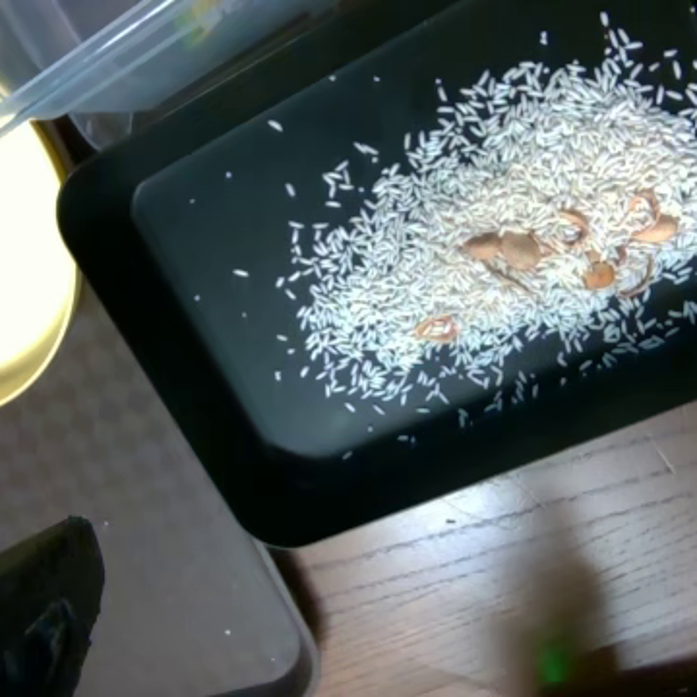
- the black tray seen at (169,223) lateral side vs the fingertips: left
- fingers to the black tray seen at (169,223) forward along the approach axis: 21 cm
